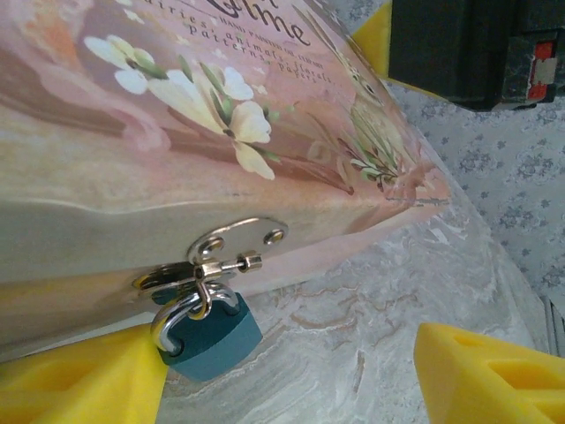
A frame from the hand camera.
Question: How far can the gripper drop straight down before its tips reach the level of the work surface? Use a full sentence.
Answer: The tool tip's height over the work surface is 52 millimeters.

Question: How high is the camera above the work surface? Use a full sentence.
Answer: The lens's height over the work surface is 123 millimeters.

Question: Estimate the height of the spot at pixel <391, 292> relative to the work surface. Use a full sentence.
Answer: The spot at pixel <391, 292> is 0 millimeters above the work surface.

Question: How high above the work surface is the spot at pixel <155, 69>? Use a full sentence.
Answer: The spot at pixel <155, 69> is 85 millimeters above the work surface.

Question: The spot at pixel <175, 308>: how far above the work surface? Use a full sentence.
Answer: Measured up from the work surface, the spot at pixel <175, 308> is at 52 millimeters.

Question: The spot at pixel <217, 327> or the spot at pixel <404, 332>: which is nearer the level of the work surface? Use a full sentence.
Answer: Of the spot at pixel <217, 327> and the spot at pixel <404, 332>, the spot at pixel <404, 332> is lower.

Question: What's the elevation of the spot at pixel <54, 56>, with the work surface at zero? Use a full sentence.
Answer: The spot at pixel <54, 56> is 86 millimeters above the work surface.

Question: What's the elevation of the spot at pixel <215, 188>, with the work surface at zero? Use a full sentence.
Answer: Measured up from the work surface, the spot at pixel <215, 188> is at 85 millimeters.

